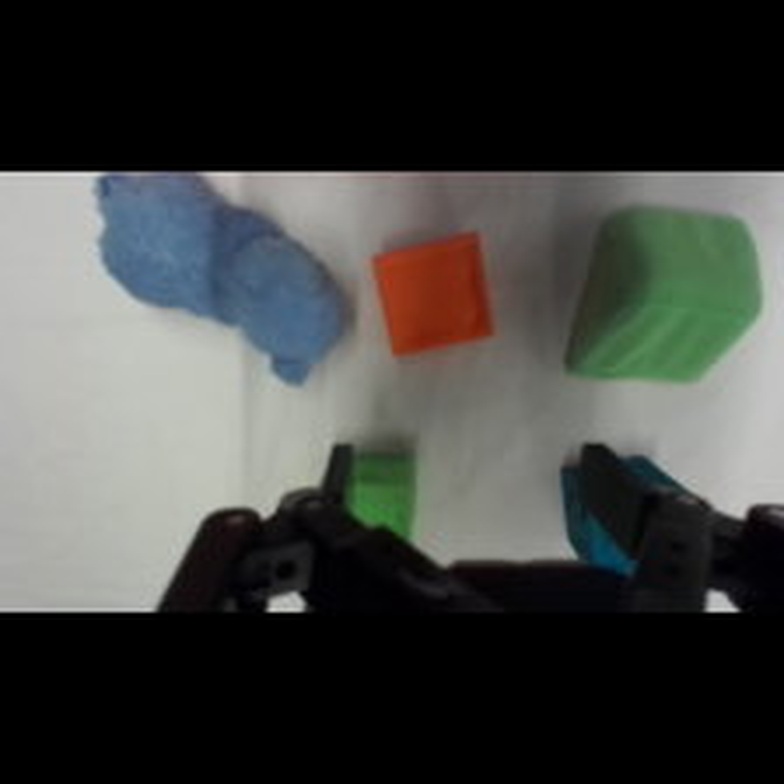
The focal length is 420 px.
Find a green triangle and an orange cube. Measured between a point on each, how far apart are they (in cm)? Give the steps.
Green triangle: pixel (663, 295), depth ≈ 21.6 cm
Orange cube: pixel (432, 295), depth ≈ 22.5 cm
Gap in the image plane ≈ 11.7 cm
Depth gap = 22.5 - 21.6 = 0.9 cm
Distance = √(gap in the image plane² + depth gap²) = √(11.7² + 0.9²) = 11.7 cm
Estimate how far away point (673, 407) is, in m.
0.278
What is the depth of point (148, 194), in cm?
22.3
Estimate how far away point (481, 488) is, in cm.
29.9
